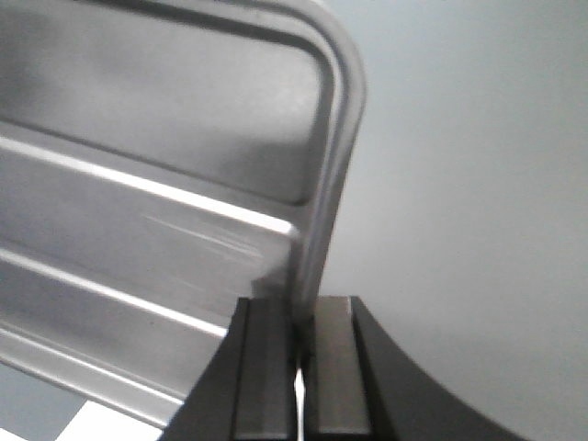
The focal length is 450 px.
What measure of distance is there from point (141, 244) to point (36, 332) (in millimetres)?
58

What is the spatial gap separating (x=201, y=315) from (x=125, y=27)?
0.277 feet

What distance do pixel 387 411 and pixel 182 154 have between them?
0.286 feet

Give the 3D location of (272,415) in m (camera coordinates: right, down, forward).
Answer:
(-0.003, 0.034, 0.073)

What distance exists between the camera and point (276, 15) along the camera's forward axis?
0.313 ft

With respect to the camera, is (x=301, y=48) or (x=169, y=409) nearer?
(x=301, y=48)

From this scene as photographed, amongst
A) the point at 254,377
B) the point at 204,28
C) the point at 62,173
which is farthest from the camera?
the point at 62,173

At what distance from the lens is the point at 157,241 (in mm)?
138

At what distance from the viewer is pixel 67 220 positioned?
0.467ft

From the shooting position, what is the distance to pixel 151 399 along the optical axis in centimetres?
15.2

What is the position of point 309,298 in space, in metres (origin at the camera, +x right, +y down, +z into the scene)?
(0.004, 0.023, 0.110)

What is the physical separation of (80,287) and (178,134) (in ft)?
0.230

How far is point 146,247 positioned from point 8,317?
0.067m

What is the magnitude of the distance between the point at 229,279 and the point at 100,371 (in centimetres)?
6.3

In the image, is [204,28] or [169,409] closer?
[204,28]

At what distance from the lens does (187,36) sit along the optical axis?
4.34 inches

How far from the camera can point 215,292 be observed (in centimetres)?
13.7

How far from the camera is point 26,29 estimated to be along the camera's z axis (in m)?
0.125

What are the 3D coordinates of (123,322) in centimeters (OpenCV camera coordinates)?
(-5.6, 3.9, 15.2)

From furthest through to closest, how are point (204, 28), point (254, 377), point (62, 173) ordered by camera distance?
point (62, 173)
point (204, 28)
point (254, 377)

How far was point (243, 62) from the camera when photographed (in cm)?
10.8

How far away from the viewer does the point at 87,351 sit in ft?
0.517

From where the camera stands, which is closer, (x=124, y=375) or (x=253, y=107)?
(x=253, y=107)
